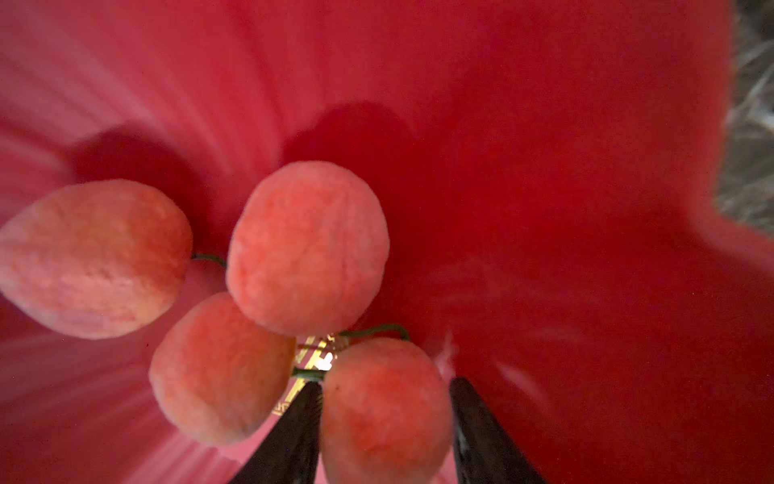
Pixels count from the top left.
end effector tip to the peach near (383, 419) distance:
0.020 m
